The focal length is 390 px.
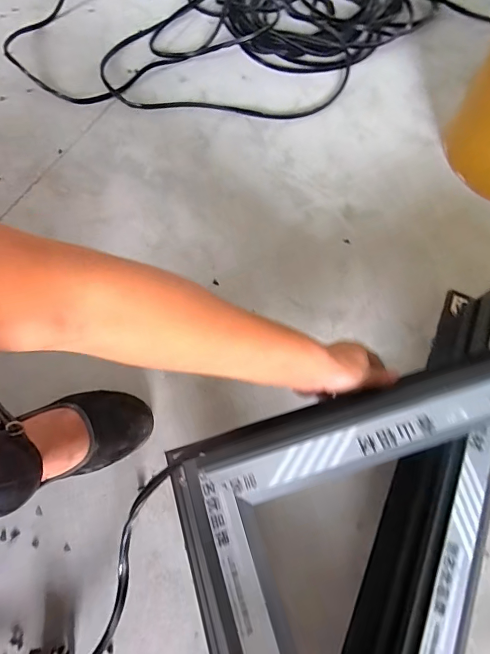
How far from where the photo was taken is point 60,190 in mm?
645

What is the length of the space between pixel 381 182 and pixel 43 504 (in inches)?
26.88

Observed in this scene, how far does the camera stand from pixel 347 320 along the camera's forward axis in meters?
0.59

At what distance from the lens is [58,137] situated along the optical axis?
0.68 m

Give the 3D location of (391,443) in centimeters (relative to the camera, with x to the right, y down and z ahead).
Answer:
(12.6, 9.9, 36.9)

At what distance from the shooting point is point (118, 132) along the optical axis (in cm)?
69.1

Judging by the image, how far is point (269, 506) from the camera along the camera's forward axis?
487 millimetres

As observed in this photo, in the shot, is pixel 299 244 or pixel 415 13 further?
pixel 415 13

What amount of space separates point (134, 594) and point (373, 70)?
0.95 m

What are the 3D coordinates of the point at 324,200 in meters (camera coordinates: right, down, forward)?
(0.133, -0.215, 0.659)

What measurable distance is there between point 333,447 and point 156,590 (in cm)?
27.1

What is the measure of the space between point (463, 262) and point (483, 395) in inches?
11.93

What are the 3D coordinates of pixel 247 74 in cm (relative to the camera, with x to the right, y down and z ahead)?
(0.5, -51.8, 76.4)

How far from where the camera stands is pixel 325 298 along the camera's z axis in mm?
596

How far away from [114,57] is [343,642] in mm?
1014

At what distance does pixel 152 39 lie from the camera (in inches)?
30.96

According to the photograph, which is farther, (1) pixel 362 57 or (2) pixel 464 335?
(1) pixel 362 57

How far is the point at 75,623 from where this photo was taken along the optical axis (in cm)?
43.5

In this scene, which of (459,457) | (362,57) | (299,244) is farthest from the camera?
(362,57)

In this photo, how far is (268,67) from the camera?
2.547 ft

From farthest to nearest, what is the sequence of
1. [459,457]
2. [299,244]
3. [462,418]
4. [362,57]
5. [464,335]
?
[362,57] → [299,244] → [464,335] → [459,457] → [462,418]

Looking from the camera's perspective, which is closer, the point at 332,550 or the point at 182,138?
the point at 332,550

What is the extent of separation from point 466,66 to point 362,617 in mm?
919
